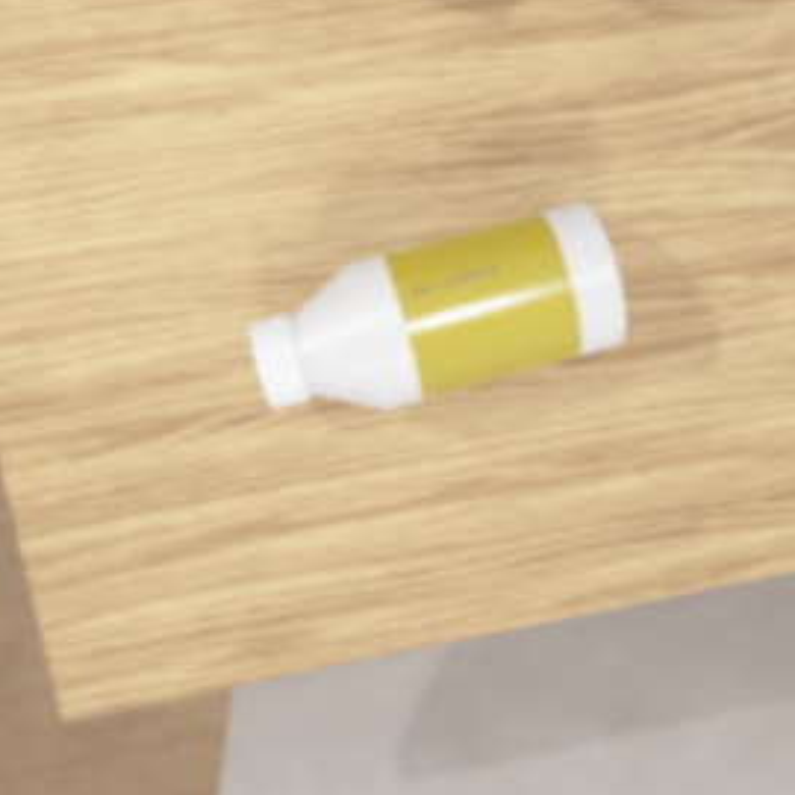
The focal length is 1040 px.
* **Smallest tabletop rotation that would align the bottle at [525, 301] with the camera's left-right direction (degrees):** 15
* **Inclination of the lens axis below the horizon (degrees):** 75
